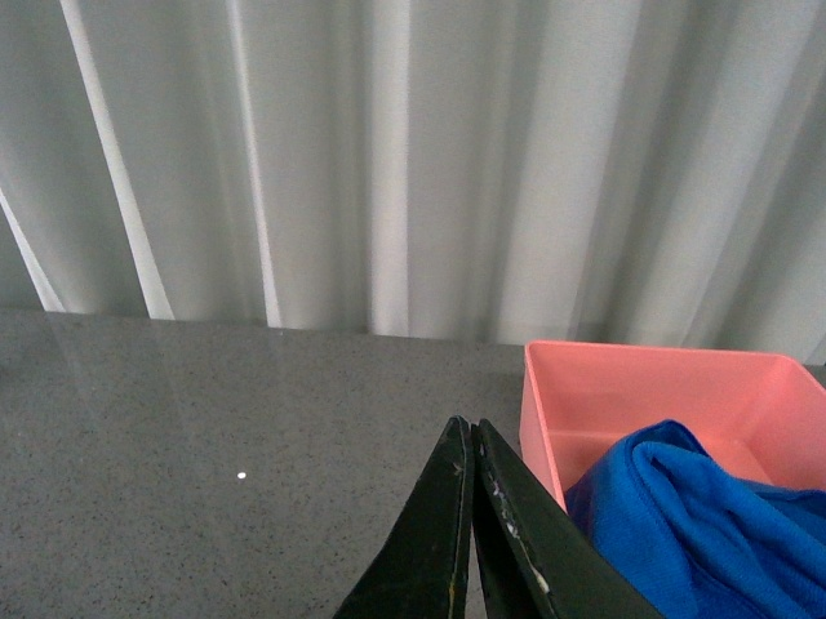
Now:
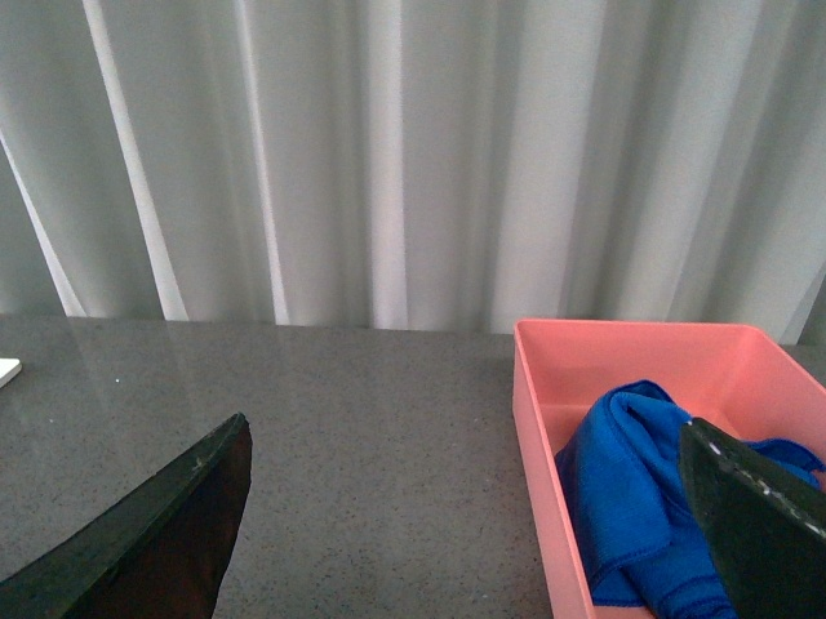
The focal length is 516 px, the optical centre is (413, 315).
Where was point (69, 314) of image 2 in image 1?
[46, 308]
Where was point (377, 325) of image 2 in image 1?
[375, 331]
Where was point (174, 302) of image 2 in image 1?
[159, 299]
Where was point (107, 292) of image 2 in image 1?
[88, 287]
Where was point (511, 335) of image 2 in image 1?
[519, 349]
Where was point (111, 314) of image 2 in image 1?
[92, 309]
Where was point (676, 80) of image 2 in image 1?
[716, 77]
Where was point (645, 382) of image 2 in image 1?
[670, 422]
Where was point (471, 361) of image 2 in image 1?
[475, 376]
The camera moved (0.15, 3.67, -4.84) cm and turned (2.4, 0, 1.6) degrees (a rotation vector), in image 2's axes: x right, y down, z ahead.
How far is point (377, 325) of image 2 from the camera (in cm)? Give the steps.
Same point in image 1: (375, 331)
Lens distortion: small
Corrected for the turn = (375, 331) rotated by (-2.4, 0, -1.6) degrees = (376, 354)
Shift in y = 354 − 325 = 29 px
Pixels from centre = 354 − 315 = 39 px
Depth = (focal length × move down − pixels from centre × move ahead) ÷ shift = (516 × 3.67 − 39 × (-4.84)) ÷ 29 = (1893.72 − (-188.76)) ÷ 29 = 2082.48 ÷ 29 = 71.8 cm
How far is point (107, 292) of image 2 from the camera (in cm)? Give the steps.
Same point in image 1: (88, 287)
Lens distortion: small
Corrected for the turn = (88, 287) rotated by (-2.4, 0, -1.6) degrees = (88, 318)
Shift in y = 318 − 292 = 26 px
Pixels from centre = 318 − 315 = 3 px
Depth = (focal length × move down − pixels from centre × move ahead) ÷ shift = (516 × 3.67 − 3 × (-4.84)) ÷ 26 = (1893.72 − (-14.52)) ÷ 26 = 1908.24 ÷ 26 = 73.4 cm
